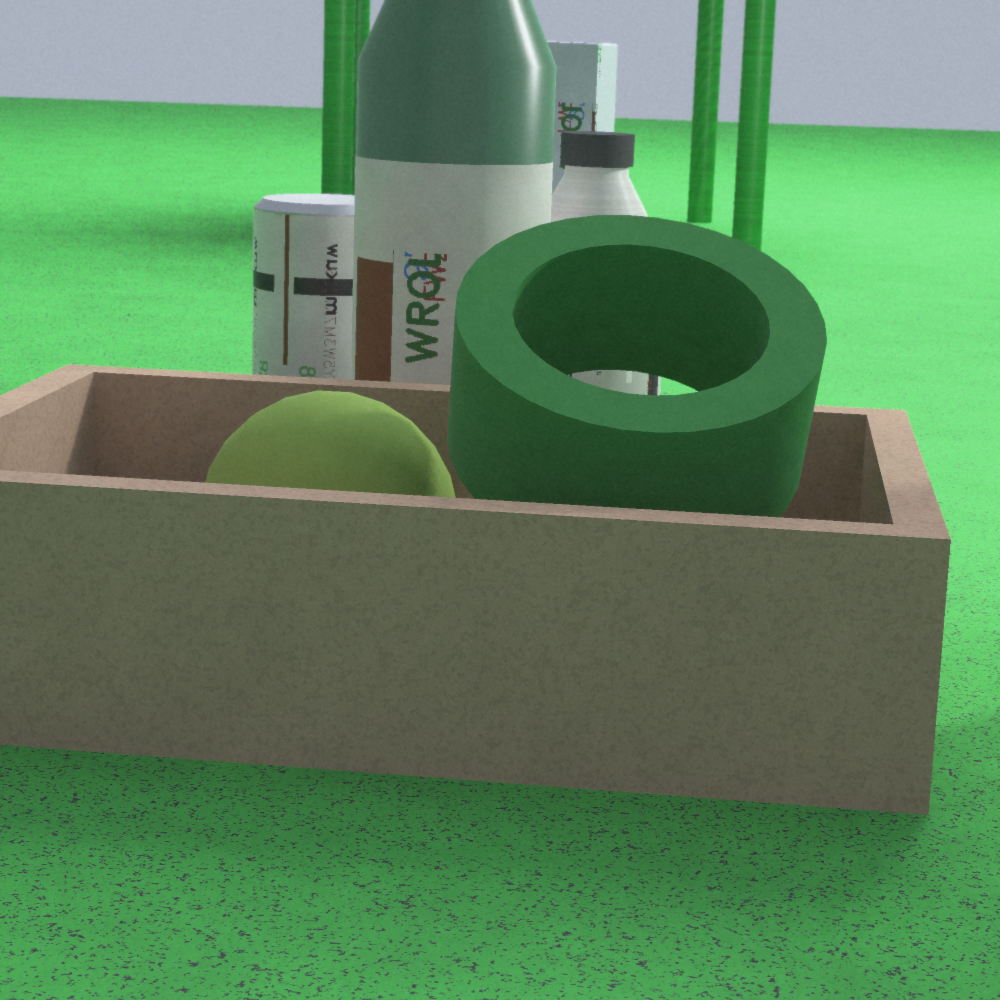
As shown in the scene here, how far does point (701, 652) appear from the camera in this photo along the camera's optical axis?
0.571 m

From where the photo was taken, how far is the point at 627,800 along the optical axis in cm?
57.5

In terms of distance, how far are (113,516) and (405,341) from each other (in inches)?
9.80

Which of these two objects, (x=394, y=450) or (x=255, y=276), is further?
(x=255, y=276)

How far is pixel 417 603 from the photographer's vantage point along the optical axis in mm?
578

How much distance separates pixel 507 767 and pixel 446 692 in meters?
0.026

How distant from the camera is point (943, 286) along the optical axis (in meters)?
1.828

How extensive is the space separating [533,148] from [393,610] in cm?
28.5

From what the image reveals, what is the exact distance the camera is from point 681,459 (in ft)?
1.970

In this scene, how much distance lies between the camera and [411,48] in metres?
0.794

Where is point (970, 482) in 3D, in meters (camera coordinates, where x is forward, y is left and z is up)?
(1.010, -0.220, 0.008)

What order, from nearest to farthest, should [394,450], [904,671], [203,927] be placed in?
[203,927] < [904,671] < [394,450]

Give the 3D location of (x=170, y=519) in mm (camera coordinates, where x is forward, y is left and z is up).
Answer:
(581, 89, -5)

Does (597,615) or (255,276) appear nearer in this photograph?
(597,615)

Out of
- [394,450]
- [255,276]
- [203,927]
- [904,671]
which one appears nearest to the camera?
[203,927]

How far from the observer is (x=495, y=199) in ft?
2.634

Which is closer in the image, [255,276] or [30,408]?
[30,408]

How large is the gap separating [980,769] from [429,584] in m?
0.167

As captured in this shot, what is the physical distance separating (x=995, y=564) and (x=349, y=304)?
0.301 meters

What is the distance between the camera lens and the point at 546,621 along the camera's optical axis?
0.574m

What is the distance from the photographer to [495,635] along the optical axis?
22.71 inches

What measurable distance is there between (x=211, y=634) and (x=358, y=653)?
41 mm

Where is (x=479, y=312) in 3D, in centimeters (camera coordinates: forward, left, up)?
(63.1, 0.6, 5.5)
